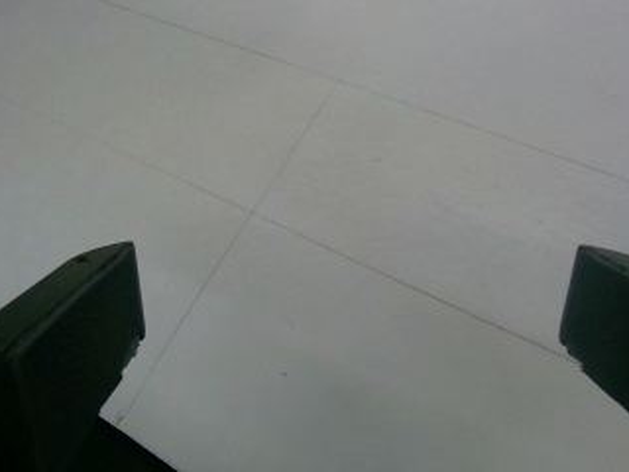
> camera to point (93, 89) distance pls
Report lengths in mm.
Somewhere near 251 millimeters.
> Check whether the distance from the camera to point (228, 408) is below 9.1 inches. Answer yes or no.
yes
